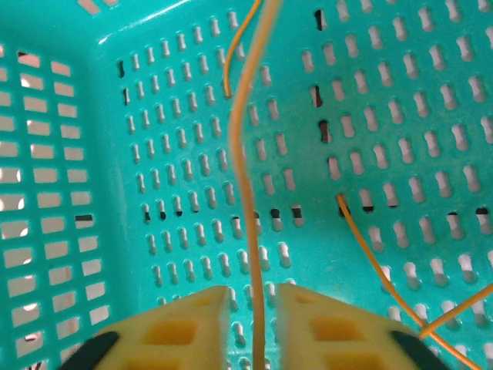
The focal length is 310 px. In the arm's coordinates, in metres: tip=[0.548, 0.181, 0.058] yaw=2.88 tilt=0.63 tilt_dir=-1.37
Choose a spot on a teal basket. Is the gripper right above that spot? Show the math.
Teal basket: at (370, 108)
Spot straight below the gripper: (280, 277)
Gap right in the picture ≈ 0.040 m
Gap up in the picture ≈ 0.067 m
Picture right, in the arm's axes = (cos(yaw), sin(yaw)) = (cos(2.88), sin(2.88)) = (-0.966, 0.259)
Picture up, in the arm's axes = (-sin(yaw), cos(yaw)) = (-0.259, -0.966)
Move = gap right × picture right + gap up × picture up = 0.040 × (-0.966, 0.259) + 0.067 × (-0.259, -0.966) = (-0.056, -0.054) m
Goal = tip + move = (0.548, 0.181) + (-0.056, -0.054) = (0.492, 0.127) m
Length of the move = √((-0.056)² + (-0.054)²) = 0.078 m
Lined up (within 0.02 m)? 0.078 ≥ 0.02, so no
